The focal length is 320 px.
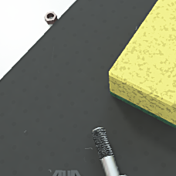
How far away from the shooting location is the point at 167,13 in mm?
294

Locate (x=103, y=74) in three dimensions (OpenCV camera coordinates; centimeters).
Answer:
(1.5, -1.3, 31.6)

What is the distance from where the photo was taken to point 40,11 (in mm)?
366

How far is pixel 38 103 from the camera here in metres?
0.308

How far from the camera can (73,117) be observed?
11.73 inches

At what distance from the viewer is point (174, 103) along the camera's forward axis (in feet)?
0.829

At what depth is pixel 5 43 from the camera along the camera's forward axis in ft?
1.147

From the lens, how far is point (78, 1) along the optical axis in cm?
36.4

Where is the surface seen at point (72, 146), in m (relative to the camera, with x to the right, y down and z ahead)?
(-0.014, 0.051, 0.285)

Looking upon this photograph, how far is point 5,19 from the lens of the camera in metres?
0.366

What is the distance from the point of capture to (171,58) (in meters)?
0.272

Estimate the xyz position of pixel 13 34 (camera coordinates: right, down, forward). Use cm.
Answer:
(-8.4, -6.0, 35.5)
